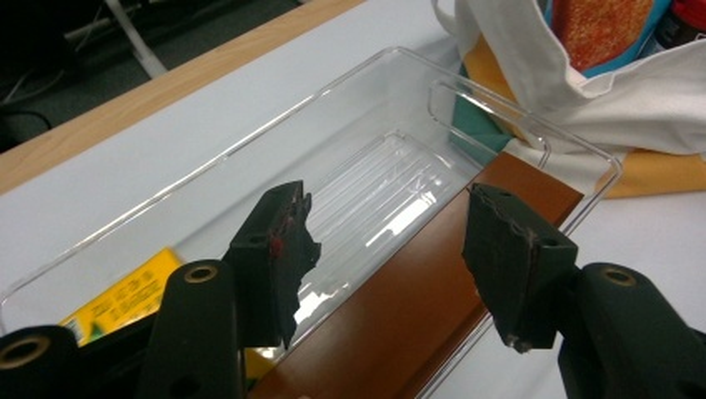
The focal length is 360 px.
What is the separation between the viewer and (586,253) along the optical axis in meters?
0.23

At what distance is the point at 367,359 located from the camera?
0.15 m

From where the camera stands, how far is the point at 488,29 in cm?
22.1

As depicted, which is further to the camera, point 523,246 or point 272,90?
point 272,90

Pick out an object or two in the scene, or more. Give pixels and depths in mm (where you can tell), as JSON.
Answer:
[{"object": "clear plastic box", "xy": [250, 150]}, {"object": "white tote bag", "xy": [600, 92], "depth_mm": 180}, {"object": "brown block", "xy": [417, 306], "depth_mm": 159}, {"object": "yellow packet", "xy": [125, 295], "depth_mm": 117}]

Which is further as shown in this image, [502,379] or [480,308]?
[502,379]

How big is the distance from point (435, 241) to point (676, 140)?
0.17 metres

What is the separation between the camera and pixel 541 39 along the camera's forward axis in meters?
0.18

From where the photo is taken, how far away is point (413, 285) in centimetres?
16.5

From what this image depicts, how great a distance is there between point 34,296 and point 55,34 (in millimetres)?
1883

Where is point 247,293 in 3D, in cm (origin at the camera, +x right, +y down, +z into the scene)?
(-2.2, 2.0, 7.6)

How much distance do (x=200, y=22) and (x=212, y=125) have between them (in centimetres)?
167.7

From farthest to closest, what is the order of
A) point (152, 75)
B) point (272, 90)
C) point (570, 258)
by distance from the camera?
point (152, 75), point (272, 90), point (570, 258)

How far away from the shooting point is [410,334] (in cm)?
15.2

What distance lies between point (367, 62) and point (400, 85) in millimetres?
42

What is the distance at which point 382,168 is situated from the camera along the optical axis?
28.5cm

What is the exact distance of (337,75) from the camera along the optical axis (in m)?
0.36

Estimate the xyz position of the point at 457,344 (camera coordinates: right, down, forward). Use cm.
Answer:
(4.3, 6.1, 15.0)
